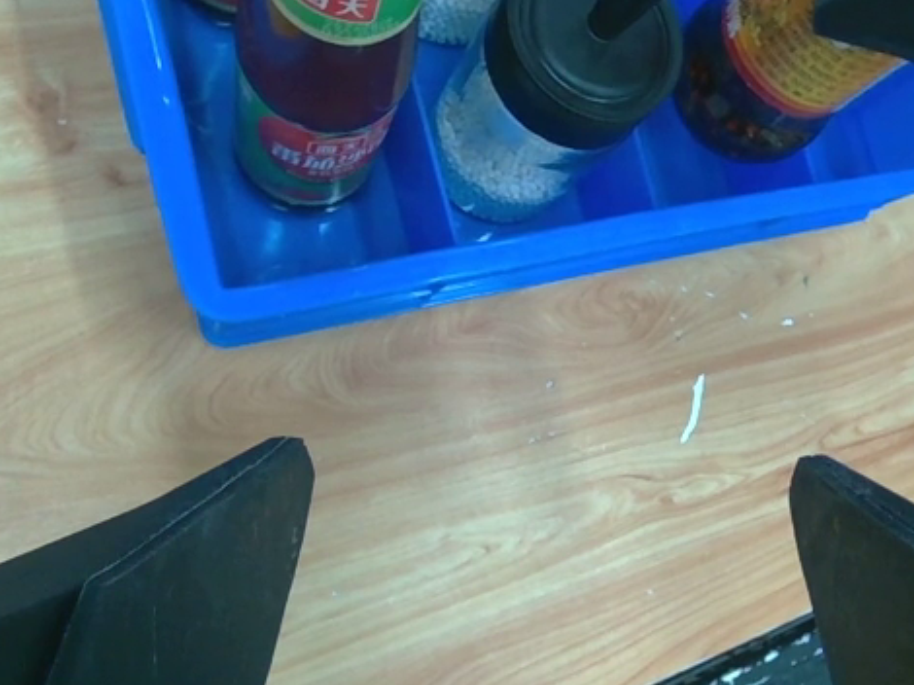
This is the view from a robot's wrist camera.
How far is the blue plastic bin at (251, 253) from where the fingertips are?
8.5 in.
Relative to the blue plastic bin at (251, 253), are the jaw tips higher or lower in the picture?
Lower.
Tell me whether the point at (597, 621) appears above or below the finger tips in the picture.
Below.
